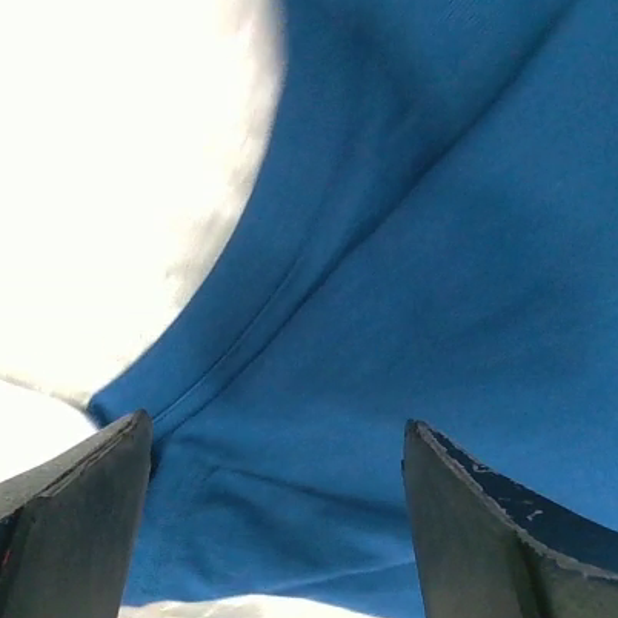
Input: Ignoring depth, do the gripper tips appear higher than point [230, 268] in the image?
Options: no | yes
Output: no
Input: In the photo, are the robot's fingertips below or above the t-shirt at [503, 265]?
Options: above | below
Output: below
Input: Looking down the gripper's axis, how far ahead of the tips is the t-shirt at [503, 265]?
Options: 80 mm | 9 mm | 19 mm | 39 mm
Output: 39 mm
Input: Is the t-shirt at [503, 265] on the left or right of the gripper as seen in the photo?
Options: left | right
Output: right
